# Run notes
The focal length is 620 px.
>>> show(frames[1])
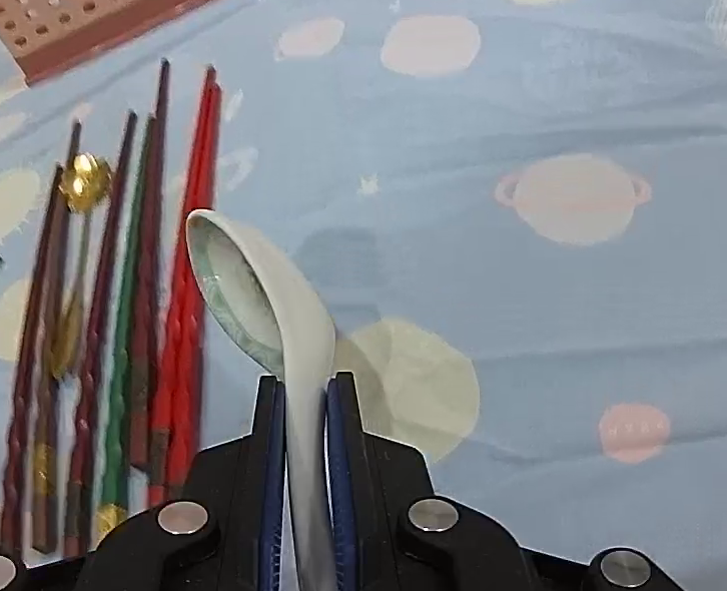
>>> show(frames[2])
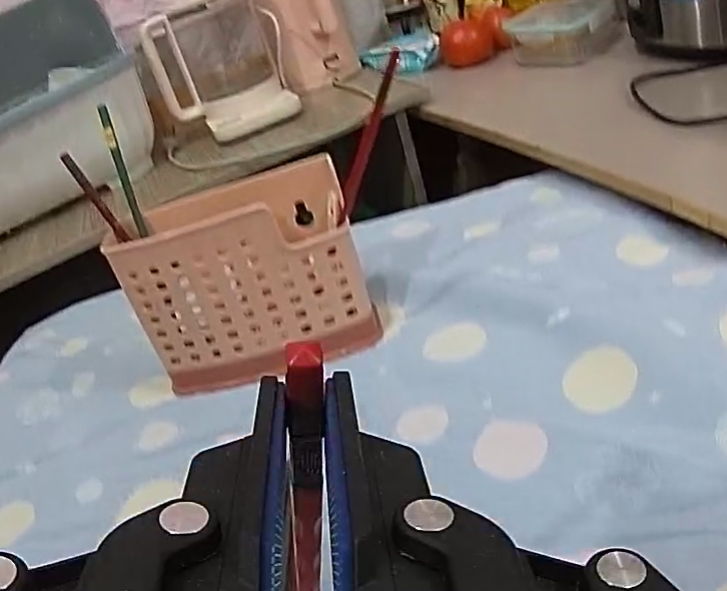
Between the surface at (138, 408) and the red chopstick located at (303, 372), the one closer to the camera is the red chopstick located at (303, 372).
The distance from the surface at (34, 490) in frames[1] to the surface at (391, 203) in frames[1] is 16.2cm.
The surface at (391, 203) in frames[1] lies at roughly 22.0cm from the camera.
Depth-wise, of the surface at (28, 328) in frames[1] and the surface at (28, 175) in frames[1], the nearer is the surface at (28, 328) in frames[1].
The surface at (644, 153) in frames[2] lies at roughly 57.2cm from the camera.
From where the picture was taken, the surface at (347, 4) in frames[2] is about 114.5cm away.
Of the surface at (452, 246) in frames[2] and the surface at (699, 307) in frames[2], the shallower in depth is the surface at (699, 307) in frames[2].
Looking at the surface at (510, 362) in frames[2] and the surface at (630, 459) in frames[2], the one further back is the surface at (510, 362) in frames[2].
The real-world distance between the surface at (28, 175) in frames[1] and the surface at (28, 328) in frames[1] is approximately 11.6cm.
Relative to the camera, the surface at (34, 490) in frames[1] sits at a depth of 18.6cm.
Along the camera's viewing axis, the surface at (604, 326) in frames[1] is 17.2cm out.
